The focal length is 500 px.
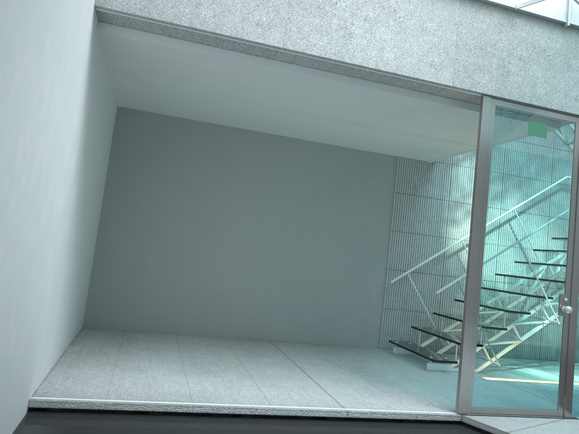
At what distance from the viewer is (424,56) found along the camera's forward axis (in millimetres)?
3182

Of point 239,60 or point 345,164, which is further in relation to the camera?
point 345,164

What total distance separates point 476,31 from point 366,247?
2.49m

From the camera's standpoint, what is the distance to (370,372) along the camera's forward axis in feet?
13.1

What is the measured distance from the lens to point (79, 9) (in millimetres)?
2310

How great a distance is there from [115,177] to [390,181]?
108 inches

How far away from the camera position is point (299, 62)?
312 centimetres

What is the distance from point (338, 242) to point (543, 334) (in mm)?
2172

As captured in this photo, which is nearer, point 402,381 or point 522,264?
point 522,264

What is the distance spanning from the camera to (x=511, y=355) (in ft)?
10.6

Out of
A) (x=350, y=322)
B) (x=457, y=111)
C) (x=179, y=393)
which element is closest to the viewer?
(x=179, y=393)

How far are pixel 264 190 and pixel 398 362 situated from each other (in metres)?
2.02

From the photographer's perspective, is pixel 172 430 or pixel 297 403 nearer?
pixel 172 430

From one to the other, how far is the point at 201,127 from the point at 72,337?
2.15m

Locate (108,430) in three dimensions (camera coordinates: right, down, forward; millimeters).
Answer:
(-848, 1086, 2353)

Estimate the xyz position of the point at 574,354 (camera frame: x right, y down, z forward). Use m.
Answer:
(1.91, 1.03, 3.36)

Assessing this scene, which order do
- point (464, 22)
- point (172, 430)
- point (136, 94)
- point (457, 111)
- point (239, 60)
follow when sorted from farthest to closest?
1. point (136, 94)
2. point (457, 111)
3. point (464, 22)
4. point (239, 60)
5. point (172, 430)

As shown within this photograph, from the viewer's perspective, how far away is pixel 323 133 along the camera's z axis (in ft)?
15.4

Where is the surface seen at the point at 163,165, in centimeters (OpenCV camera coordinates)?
(-118, -32, 467)

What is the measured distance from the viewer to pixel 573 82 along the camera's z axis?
3485 millimetres

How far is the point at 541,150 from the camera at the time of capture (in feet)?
11.2

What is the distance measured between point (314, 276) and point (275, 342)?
742 millimetres

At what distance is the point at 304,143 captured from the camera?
5052mm
